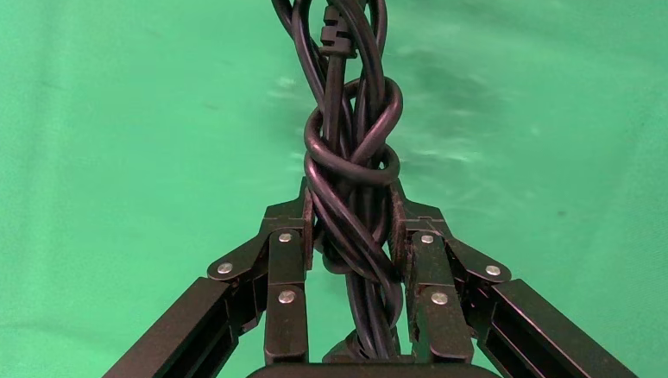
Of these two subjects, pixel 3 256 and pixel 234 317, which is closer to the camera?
pixel 234 317

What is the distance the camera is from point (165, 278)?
0.847 ft

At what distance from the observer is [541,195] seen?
22.4 cm

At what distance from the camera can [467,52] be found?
0.208 meters

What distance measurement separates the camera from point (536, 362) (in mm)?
94

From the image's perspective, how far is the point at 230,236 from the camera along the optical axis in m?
0.246

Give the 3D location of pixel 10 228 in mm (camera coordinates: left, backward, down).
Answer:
(227, -258, 28)

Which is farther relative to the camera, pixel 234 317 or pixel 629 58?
pixel 629 58

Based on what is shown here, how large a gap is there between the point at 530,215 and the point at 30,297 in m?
0.351

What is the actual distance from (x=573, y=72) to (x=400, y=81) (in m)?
0.095

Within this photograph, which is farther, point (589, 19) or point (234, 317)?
point (589, 19)

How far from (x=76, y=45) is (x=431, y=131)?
21.9 cm

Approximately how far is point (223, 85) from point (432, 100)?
0.405ft

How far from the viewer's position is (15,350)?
0.285m

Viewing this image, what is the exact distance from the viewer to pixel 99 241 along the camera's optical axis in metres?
0.255

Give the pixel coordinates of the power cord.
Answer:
(347, 141)

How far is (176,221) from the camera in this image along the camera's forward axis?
0.247 metres

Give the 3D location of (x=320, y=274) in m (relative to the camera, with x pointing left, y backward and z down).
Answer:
(0.009, -0.244, 0.055)
